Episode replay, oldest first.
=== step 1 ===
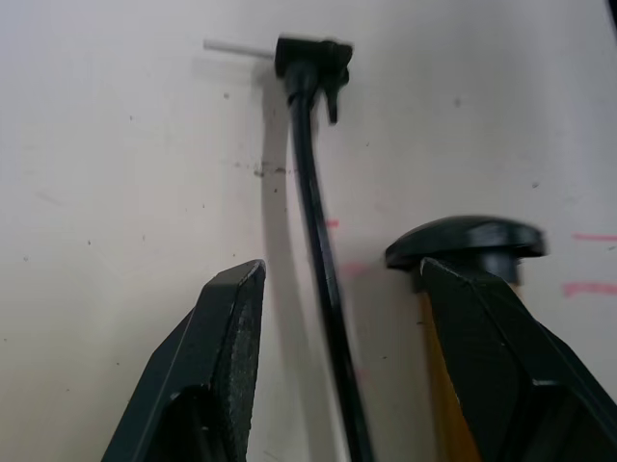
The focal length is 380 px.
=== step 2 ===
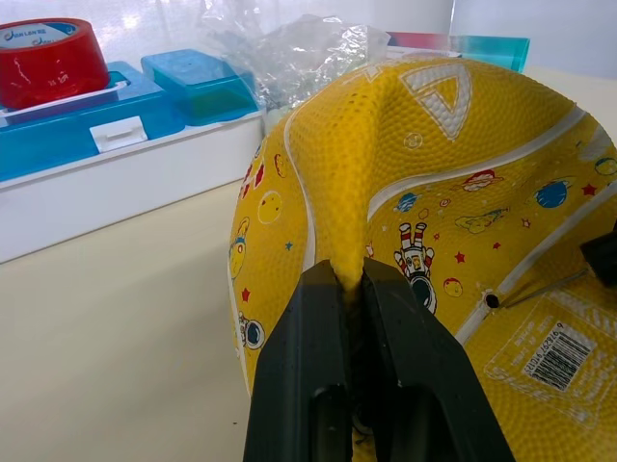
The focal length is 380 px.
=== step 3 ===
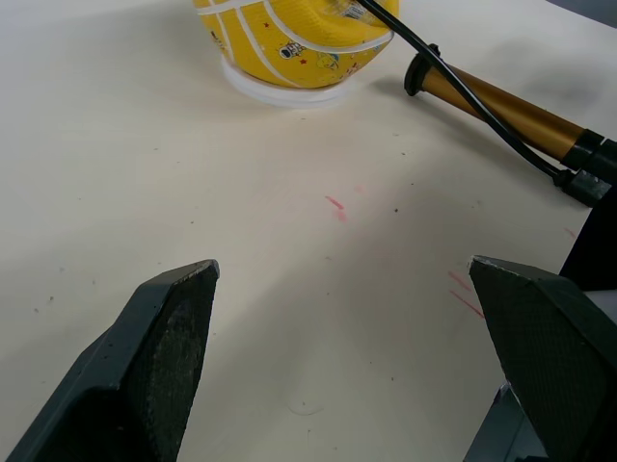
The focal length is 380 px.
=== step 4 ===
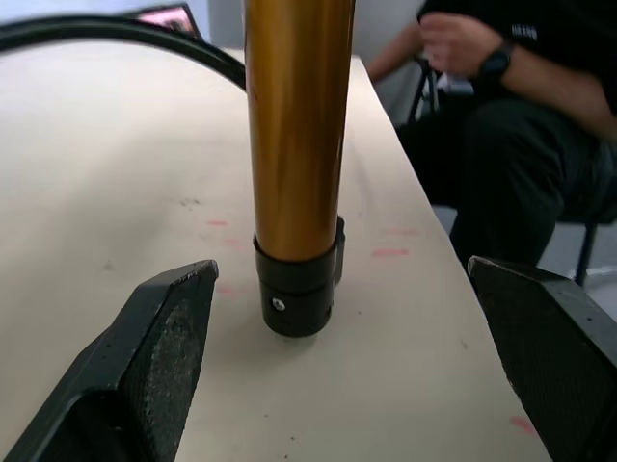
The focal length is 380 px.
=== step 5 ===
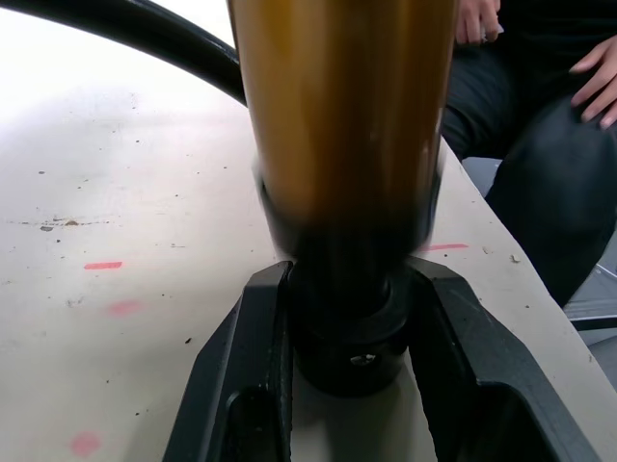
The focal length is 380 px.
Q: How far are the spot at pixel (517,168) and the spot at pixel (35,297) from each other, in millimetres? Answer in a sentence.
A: The 3D distance between the spot at pixel (517,168) and the spot at pixel (35,297) comes to 564 mm.
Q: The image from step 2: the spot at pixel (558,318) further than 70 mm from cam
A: yep
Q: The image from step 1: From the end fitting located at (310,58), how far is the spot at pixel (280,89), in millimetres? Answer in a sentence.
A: The direct distance between the end fitting located at (310,58) and the spot at pixel (280,89) works out to 21 mm.
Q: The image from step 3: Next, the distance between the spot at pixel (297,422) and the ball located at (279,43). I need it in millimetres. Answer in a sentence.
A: The segment joining the spot at pixel (297,422) and the ball located at (279,43) has a length of 215 mm.
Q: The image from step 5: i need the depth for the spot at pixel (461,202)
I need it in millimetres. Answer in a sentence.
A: Along the camera's viewing axis, the spot at pixel (461,202) is 141 mm out.
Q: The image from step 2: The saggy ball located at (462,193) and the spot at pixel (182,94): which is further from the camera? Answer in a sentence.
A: Between the saggy ball located at (462,193) and the spot at pixel (182,94), the greater distance from the camera belongs to the spot at pixel (182,94).
